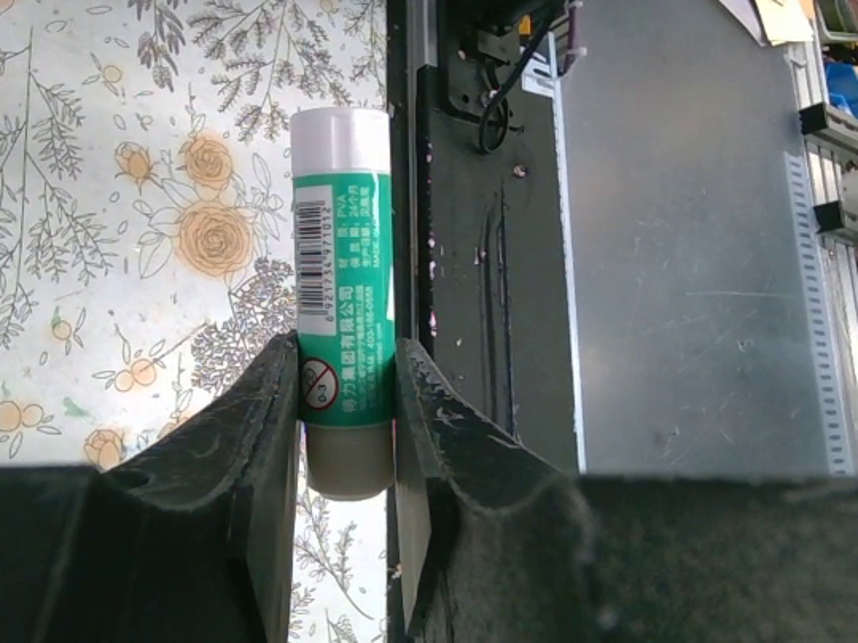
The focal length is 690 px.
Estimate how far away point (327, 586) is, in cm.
35.4
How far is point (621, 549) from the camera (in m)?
0.033
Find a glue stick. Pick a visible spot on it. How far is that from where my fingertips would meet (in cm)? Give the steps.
Where the fingertips would meet: at (348, 354), depth ≈ 14.9 cm
Glue stick: at (338, 134), depth ≈ 12.7 cm
Ahead = object depth - fingertip depth = 12.7 - 14.9 = -2.2 cm
Right of the fingertips ≈ -0.2 cm
Down from the fingertips ≈ -4.3 cm
Straight-line distance = √(ahead² + right² + down²) = √((-2.2)² + (-0.2)² + (-4.3)²) = 4.8 cm
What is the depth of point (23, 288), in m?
0.306
